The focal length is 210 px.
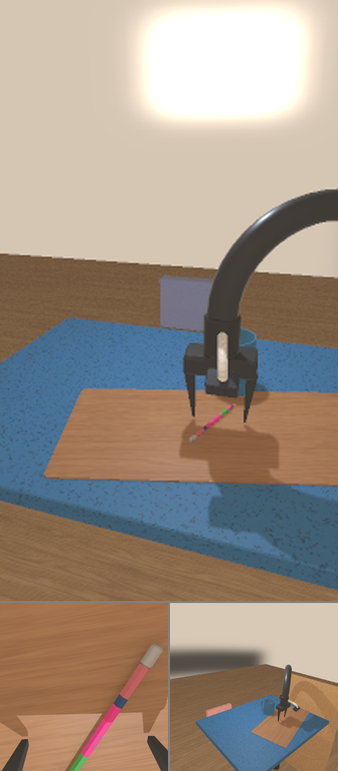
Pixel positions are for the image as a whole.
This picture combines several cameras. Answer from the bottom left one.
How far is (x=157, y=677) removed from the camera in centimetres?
13.3

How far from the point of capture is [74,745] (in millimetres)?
153

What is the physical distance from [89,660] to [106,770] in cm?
9.3

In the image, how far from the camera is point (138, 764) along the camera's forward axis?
164mm

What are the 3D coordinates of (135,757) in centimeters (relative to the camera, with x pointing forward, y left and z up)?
(16.1, -4.0, -5.5)

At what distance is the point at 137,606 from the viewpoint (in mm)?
114

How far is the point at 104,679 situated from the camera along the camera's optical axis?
0.430ft

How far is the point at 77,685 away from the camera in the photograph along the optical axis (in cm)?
13.2

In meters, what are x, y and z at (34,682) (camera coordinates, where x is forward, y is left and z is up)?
(0.129, 0.031, 0.003)

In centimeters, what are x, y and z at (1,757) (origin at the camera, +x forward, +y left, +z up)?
(15.3, 6.2, -5.3)

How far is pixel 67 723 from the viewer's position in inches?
5.65

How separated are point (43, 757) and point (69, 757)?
0.064 ft

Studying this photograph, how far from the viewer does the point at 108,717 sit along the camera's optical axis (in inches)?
5.36

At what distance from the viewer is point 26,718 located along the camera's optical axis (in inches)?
5.51
